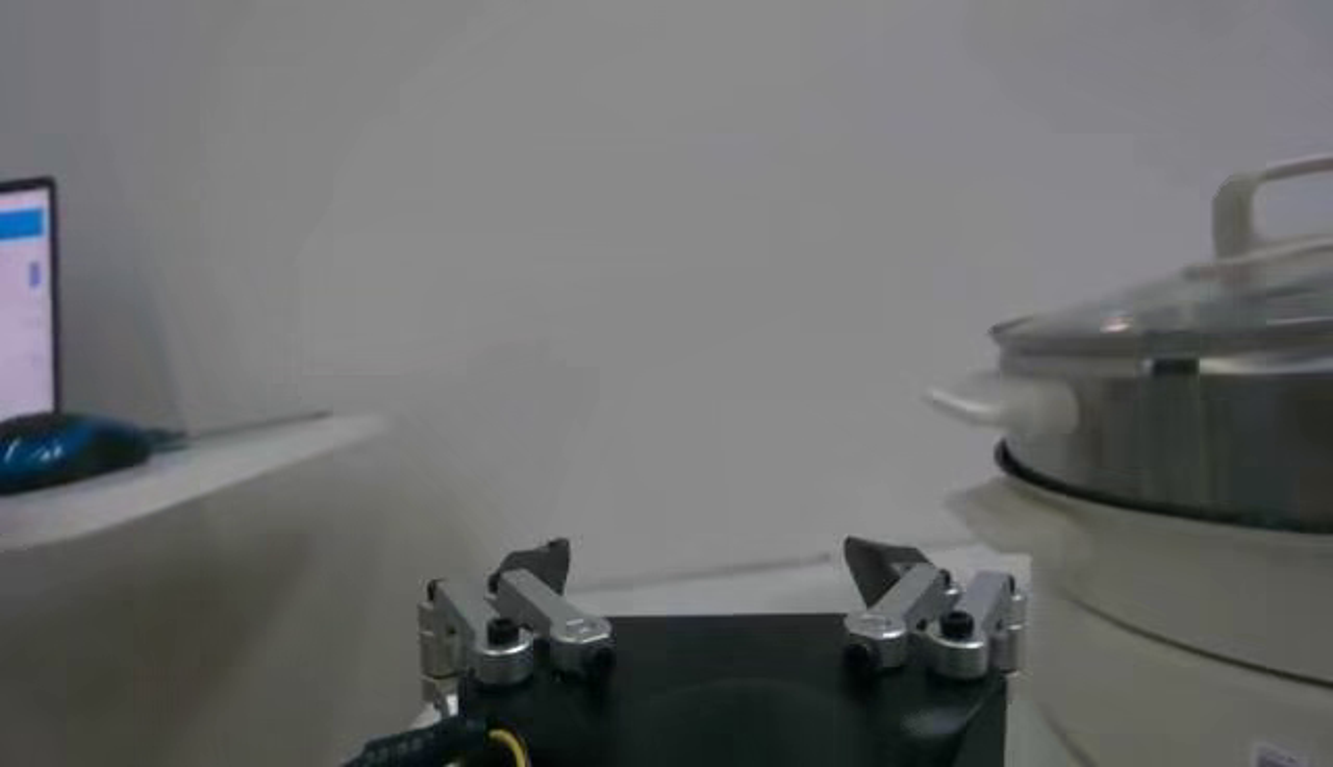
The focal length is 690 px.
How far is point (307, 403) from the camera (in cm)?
67.1
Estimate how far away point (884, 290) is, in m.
0.642
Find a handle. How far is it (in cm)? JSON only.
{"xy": [1025, 405], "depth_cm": 30.6}
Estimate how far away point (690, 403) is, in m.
0.659
